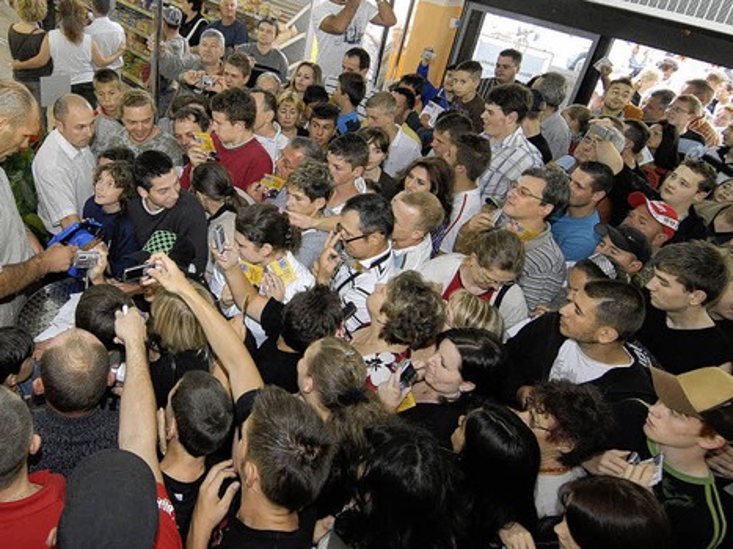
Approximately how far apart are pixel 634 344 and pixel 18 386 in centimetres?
291

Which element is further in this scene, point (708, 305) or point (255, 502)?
point (708, 305)

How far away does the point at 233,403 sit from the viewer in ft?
6.68

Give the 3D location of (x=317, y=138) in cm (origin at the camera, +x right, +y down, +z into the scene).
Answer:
(-41, -112, 486)

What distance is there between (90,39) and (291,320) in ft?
15.8

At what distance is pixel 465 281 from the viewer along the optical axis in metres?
3.19

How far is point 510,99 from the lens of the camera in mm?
4804

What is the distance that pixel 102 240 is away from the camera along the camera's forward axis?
3137 millimetres

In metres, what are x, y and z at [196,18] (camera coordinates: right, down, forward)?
(-2.13, -3.23, 7.27)

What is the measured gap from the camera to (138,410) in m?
1.91

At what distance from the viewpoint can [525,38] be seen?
28.4 ft

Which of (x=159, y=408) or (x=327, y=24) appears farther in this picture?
(x=327, y=24)

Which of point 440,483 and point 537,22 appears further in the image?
point 537,22

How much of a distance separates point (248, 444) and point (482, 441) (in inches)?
29.6

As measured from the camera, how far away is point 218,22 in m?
7.11

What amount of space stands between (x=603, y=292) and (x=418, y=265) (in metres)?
1.04

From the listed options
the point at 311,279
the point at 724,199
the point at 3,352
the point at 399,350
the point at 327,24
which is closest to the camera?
the point at 3,352

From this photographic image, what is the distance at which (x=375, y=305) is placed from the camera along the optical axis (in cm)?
264

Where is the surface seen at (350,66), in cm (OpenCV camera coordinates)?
(-18, -230, 654)

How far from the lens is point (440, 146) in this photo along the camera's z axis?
4.70 meters

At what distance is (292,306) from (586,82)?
7147mm

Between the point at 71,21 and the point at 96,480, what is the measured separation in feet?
17.9

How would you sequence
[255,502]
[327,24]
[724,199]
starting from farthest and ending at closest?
[327,24], [724,199], [255,502]
